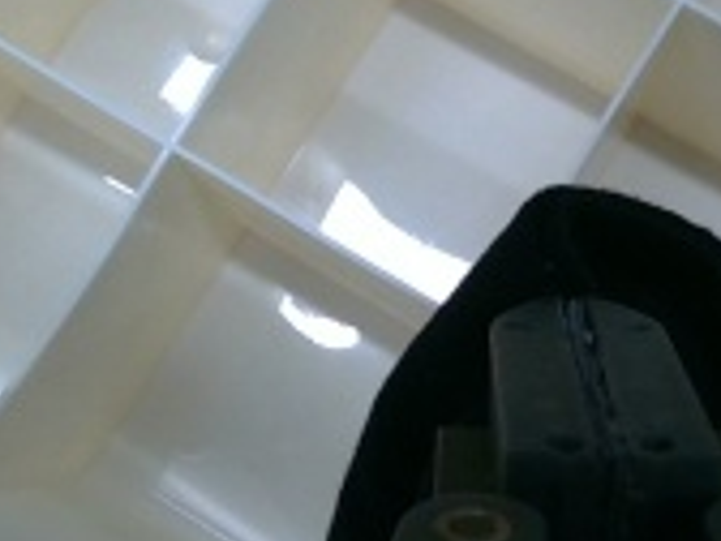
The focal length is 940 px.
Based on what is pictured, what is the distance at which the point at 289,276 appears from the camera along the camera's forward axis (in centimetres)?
19.6

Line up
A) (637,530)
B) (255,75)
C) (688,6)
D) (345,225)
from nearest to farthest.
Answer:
(637,530) < (688,6) < (255,75) < (345,225)

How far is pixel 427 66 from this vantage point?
0.659 ft

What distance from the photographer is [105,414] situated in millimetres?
185

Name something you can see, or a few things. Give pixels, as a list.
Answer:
- black cloth [688,268]

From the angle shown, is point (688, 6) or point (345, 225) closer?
point (688, 6)

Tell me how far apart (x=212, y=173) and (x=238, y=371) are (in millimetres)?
55

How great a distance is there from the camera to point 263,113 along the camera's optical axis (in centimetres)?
17.7

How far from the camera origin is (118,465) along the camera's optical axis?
193 millimetres

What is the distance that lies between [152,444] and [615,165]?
11.0 centimetres

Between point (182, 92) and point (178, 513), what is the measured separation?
88 millimetres

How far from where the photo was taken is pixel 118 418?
19.2 cm

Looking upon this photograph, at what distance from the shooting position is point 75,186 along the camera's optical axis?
0.207m

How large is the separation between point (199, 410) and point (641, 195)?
10.1 centimetres

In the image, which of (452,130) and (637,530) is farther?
(452,130)

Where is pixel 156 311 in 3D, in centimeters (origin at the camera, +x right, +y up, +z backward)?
(-3.7, -0.8, -18.1)

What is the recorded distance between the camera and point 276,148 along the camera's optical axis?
191 millimetres

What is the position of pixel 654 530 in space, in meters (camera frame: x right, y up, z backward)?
(0.024, -0.022, -0.074)
